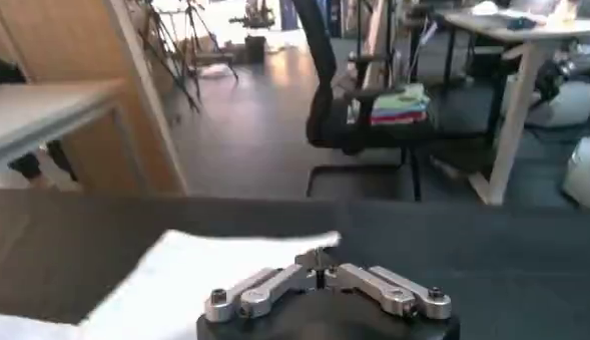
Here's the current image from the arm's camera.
Prompt: Tell me which of the spot at pixel (325, 126) and the spot at pixel (304, 183) is more distant from the lens. Format: JSON
Response: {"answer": "spot at pixel (304, 183)"}

Prompt: Tell me which of the spot at pixel (204, 121) and the spot at pixel (539, 198) is more distant from the lens. Format: JSON
Response: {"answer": "spot at pixel (204, 121)"}

Prompt: Tell me which of the spot at pixel (264, 259) and the spot at pixel (419, 105) is more distant from the lens. Format: JSON
Response: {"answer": "spot at pixel (419, 105)"}

Prompt: So how far away from us is the spot at pixel (504, 153) in this picture in centimeters? Format: JSON
Response: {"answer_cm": 142}

